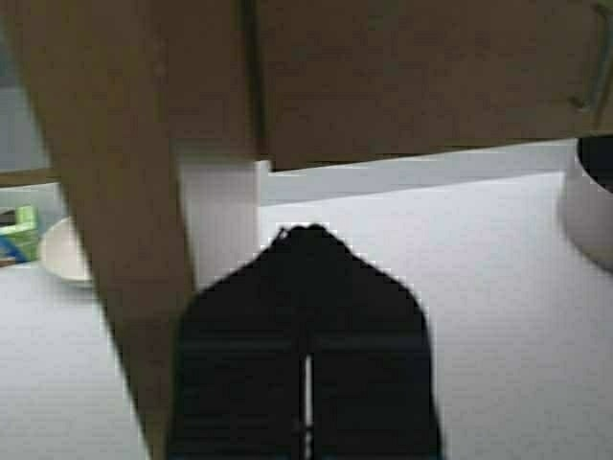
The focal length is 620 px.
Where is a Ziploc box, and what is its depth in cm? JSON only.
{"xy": [20, 239], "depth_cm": 88.1}
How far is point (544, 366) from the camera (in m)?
0.817
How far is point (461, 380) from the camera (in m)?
0.798
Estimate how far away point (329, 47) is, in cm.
52.9
